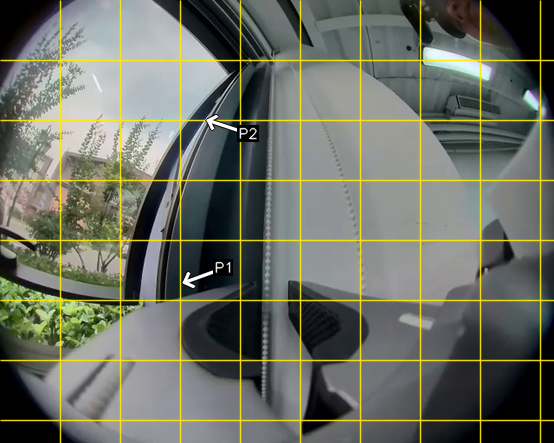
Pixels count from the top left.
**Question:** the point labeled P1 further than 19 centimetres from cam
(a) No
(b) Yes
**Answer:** a

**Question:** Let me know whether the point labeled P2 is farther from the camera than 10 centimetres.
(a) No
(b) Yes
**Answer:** b

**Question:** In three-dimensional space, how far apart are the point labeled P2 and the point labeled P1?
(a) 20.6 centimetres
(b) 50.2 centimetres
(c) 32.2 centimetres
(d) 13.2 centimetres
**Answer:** a

